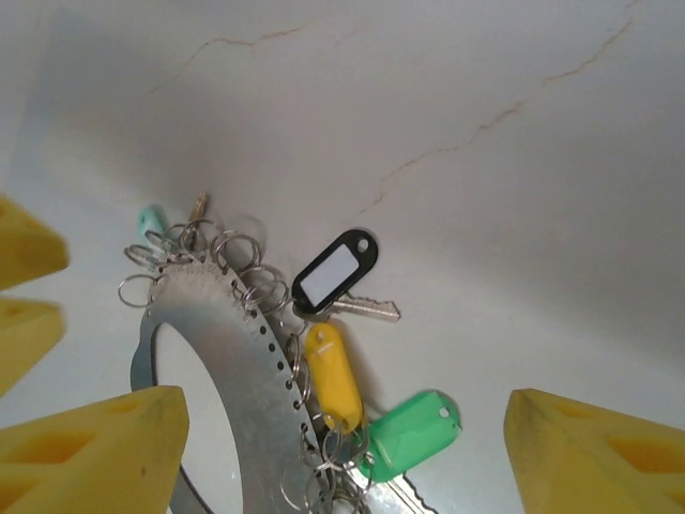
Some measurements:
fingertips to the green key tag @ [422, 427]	86 millimeters
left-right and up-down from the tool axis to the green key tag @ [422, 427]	right 31 millimeters and down 63 millimeters
